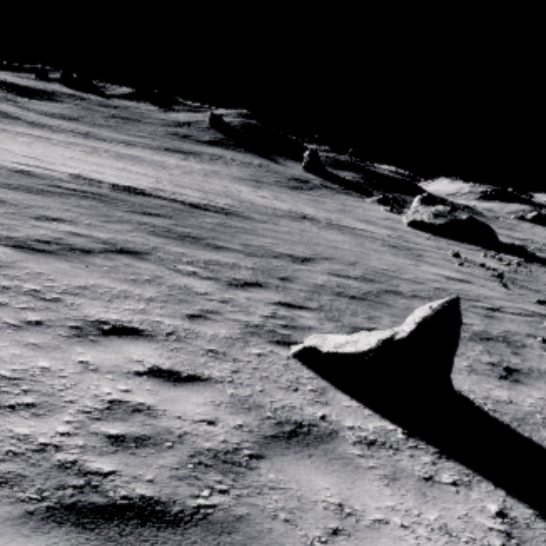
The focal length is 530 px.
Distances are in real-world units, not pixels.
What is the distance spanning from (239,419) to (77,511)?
1.71 meters

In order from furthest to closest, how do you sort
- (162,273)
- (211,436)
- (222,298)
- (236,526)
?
(162,273) > (222,298) > (211,436) > (236,526)

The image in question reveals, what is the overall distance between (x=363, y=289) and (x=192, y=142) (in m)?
64.3

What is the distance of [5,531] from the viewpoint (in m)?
2.20

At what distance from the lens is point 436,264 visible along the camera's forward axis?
1916 centimetres

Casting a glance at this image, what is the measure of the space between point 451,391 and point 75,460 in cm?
446

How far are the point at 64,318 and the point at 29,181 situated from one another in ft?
34.6

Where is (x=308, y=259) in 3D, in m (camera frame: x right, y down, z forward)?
(0.79, -0.29, 13.38)

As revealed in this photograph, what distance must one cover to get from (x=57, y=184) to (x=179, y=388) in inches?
487

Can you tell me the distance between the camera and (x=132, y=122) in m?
78.5

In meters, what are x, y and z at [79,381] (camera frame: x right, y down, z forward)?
(-1.47, 0.82, 3.84)

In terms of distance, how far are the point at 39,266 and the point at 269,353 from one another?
3.28 meters

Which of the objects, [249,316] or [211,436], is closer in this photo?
[211,436]

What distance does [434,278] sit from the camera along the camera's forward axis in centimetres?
1594

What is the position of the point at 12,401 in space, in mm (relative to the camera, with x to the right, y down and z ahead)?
(-1716, 847, 3278)

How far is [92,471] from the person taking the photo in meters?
2.82

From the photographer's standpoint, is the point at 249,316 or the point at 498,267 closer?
the point at 249,316

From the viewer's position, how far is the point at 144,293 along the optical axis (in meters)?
6.86

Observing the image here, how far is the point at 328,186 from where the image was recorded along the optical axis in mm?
60863

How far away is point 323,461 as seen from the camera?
3.78m

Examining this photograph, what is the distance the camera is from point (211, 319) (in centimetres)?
651

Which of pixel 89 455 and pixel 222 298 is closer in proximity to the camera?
pixel 89 455

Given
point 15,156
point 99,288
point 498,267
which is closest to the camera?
point 99,288
